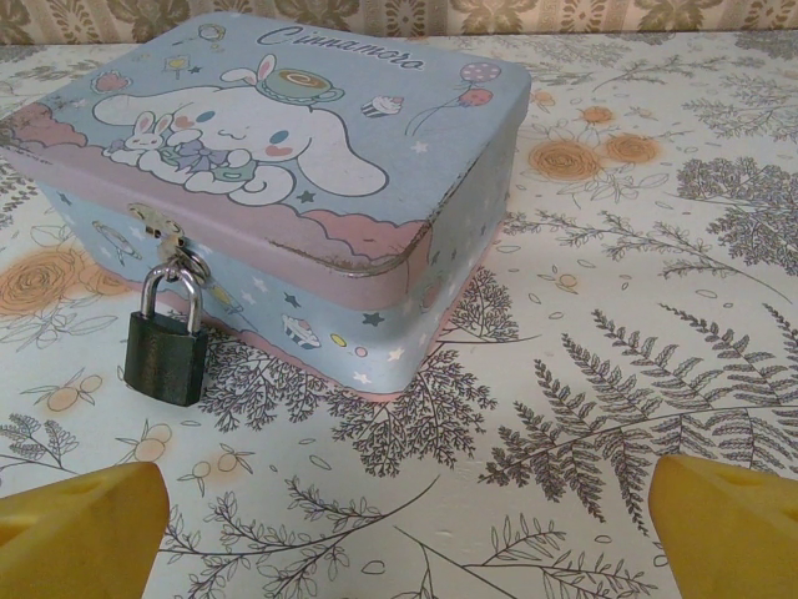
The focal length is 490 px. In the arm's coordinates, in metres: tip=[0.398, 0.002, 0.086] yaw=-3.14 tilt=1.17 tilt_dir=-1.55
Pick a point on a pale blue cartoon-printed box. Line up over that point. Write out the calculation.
Pale blue cartoon-printed box: pixel (331, 165)
Where the gripper would land: (418, 575)
Offset right in the picture: about -0.023 m
Offset up in the picture: about 0.100 m
Picture right, in the arm's axes = (cos(yaw), sin(yaw)) = (cos(-3.14), sin(-3.14)) = (-1.000, -0.002)
Picture up, in the arm's axes = (-sin(yaw), cos(yaw)) = (0.002, -1.000)
Move = offset right * picture right + offset up * picture up = -0.023 * (-1.000, -0.002) + 0.100 * (0.002, -1.000) = (0.023, -0.100) m
New position = tip + move = (0.398, 0.002) + (0.023, -0.100) = (0.421, -0.098) m
Distance to move = sqrt(0.023^2 + (-0.100)^2) = 0.103 m
Lined up before the move (within 0.02 m)? 0.103 >= 0.02, so no
